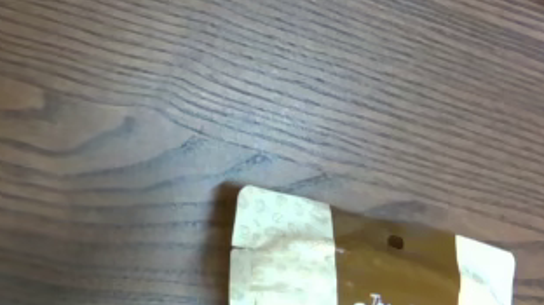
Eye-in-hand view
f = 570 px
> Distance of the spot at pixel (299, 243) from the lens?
9.5 inches
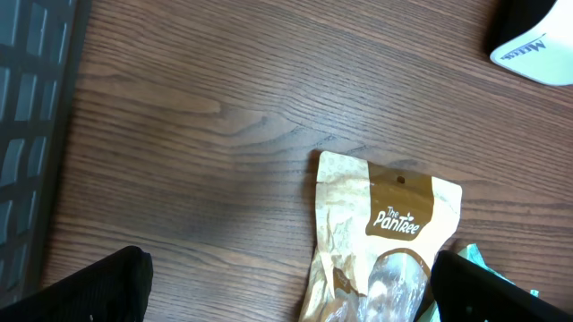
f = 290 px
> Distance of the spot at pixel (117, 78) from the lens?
9.0 inches
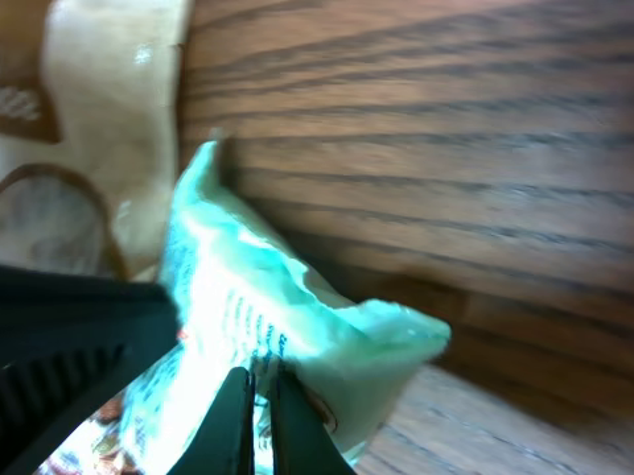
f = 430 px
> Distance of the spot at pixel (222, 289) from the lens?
4.0 inches
